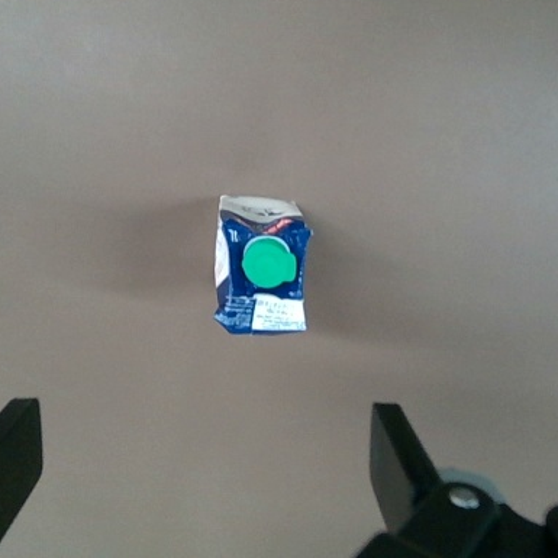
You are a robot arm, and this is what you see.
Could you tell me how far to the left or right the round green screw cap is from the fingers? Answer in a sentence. The lateral offset of the round green screw cap from the gripper fingertips is 2.6 cm right.
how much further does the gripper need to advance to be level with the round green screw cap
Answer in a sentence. Moving straight along its axis, the tool tip reaches the level of the round green screw cap after 20.6 cm.
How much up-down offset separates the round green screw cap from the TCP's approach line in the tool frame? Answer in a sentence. The TCP, moving up or down in the tool frame to center on the round green screw cap, needs to go 0.2 cm up.
